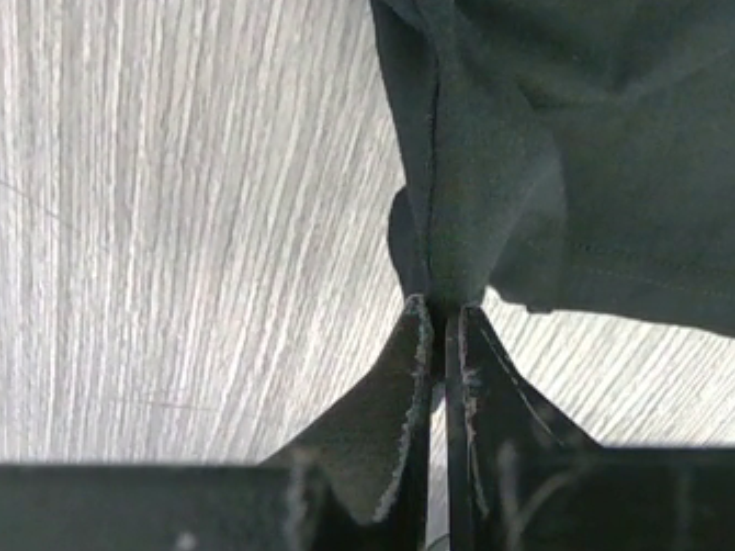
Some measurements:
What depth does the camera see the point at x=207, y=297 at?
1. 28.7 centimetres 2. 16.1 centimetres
1.
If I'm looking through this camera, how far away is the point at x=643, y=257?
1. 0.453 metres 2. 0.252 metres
2.
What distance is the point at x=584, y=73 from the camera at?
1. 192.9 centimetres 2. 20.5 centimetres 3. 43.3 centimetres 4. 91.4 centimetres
2.
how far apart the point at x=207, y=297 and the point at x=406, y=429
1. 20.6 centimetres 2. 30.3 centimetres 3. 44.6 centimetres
1.
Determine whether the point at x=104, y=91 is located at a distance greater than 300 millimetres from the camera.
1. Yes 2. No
2.
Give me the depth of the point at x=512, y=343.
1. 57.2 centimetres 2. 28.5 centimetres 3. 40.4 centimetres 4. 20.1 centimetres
2.
